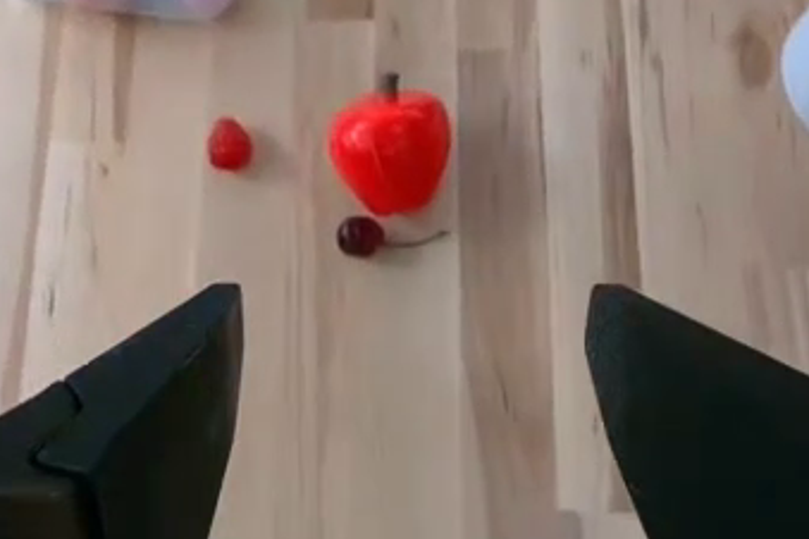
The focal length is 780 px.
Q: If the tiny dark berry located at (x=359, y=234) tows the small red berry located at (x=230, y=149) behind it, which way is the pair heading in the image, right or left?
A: Right
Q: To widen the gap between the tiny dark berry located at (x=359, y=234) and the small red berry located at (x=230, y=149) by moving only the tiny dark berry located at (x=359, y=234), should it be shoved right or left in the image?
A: Right
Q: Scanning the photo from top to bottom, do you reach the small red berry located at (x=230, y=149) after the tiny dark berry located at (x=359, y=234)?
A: No
